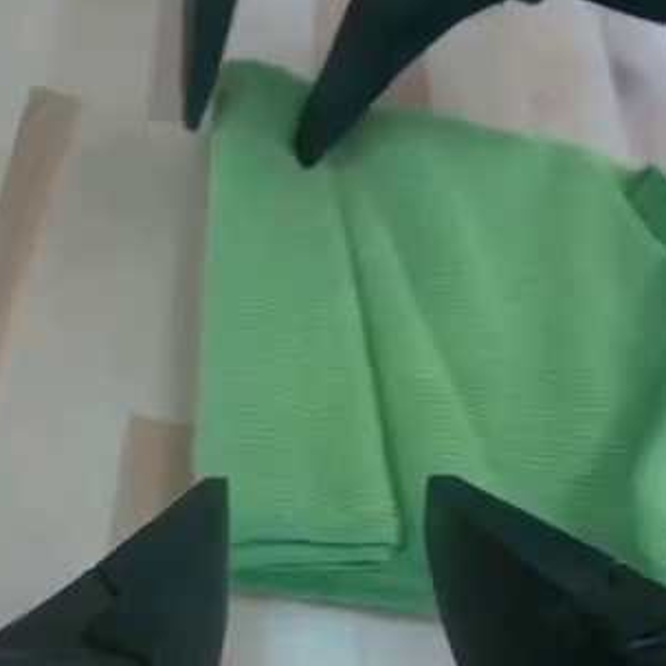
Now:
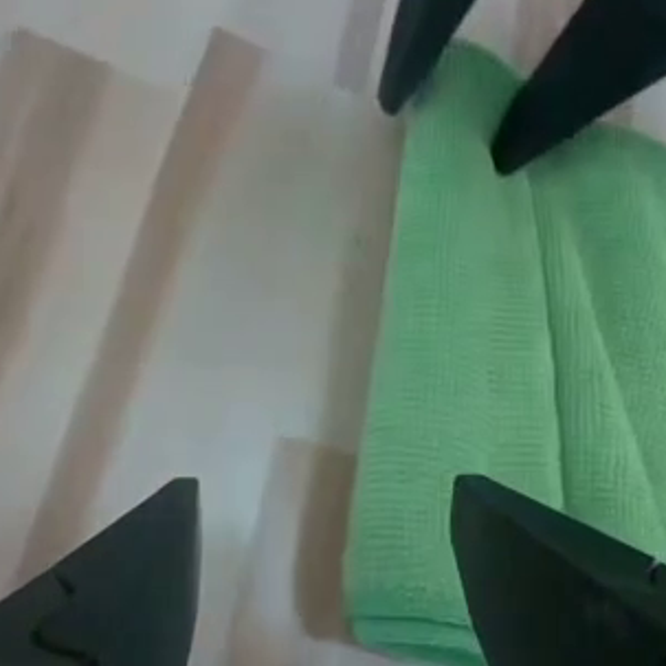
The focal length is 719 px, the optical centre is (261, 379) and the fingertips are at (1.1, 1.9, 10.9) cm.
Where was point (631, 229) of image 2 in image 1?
[426, 192]
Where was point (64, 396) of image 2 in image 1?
out of view
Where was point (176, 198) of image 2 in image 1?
[11, 235]
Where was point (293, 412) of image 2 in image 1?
[139, 395]
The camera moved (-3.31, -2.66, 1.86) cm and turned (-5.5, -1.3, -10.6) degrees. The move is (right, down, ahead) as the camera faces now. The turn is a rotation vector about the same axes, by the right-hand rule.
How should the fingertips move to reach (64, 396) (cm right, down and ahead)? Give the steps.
Same point in image 1: out of view, so can't triangulate
Estimated depth ≈ 15.1 cm
Right of the camera = (x - centre x) × depth / focal length = (64 - 261) × 15.1 / 719 = -4.1 cm
Down from the camera = (y - centre y) × depth / focal length = (396 - 379) × 15.1 / 719 = 0.4 cm
Offset = (right, down, depth) - fingertips = (-4.1, 0.4, 15.1) - (1.1, 1.9, 10.9) = (-5.2, -1.5, 4.2) cm
Would closing now pinch that exact spot? no
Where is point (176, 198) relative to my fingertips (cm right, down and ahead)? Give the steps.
Same point in image 1: (11, 235)
Lens distortion: small
Without the rotation = (11, 235) rotated by (5.5, 1.3, 10.6) degrees = (60, 120)
Parallax in x = 60 - 176 = -116 px
Pixels from centre = 60 - 261 = -201 px
Depth = (focal length × move right - pixels from centre × move ahead) / parallax = (719 × (-3.31) - (-201) × 1.86) / (-116) = (-2379.89 - (-373.86)) / (-116) = -2006.03 / (-116) = 17.3 cm
Right of the camera = (x - centre x) × depth / focal length = (176 - 261) × 17.3 / 719 = -2.0 cm
Down from the camera = (y - centre y) × depth / focal length = (198 - 379) × 17.3 / 719 = -4.4 cm
Offset = (right, down, depth) - fingertips = (-2.0, -4.4, 17.3) - (1.1, 1.9, 10.9) = (-3.1, -6.3, 6.4) cm
Would closing now pinch that exact spot? no
